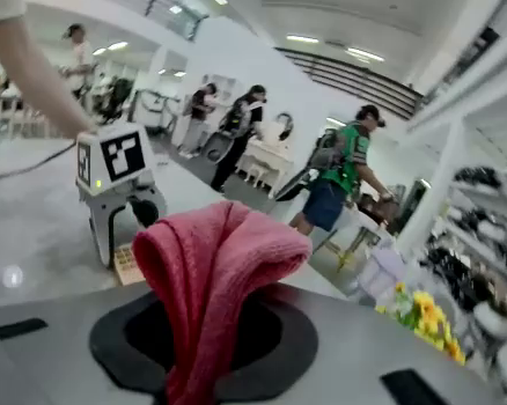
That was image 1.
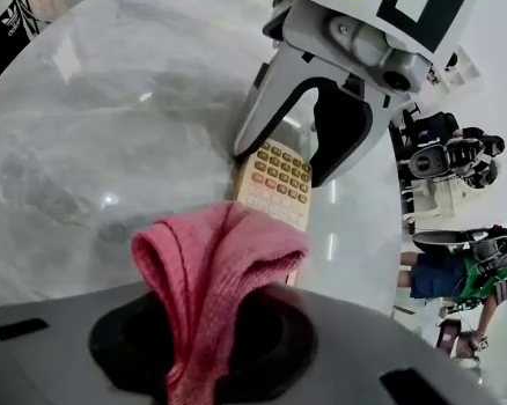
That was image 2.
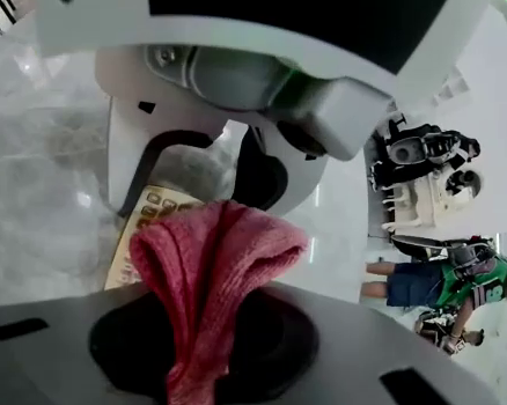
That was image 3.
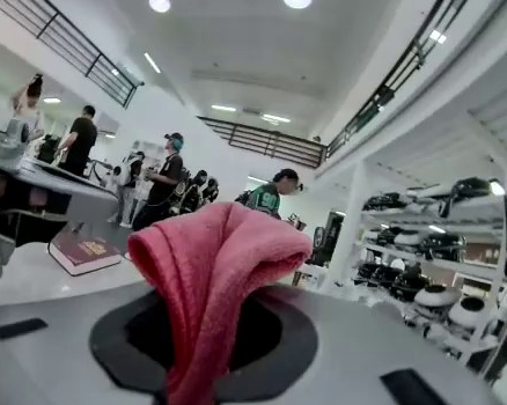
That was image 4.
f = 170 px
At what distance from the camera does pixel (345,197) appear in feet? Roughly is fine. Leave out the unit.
16
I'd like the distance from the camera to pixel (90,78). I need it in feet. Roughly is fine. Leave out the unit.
8
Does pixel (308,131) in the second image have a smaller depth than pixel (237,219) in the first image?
No
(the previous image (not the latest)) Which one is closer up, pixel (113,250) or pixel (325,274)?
pixel (113,250)
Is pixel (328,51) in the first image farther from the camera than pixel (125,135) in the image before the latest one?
Yes
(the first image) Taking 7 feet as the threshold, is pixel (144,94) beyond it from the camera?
Yes
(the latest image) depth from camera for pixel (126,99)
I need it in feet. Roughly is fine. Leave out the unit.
12
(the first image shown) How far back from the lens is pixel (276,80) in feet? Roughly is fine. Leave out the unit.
10
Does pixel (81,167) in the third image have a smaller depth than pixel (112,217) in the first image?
Yes
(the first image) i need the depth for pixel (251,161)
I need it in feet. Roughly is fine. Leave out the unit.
11
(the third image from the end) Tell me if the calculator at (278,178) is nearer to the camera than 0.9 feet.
Yes
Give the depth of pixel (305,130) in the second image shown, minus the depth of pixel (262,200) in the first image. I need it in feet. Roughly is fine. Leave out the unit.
-9
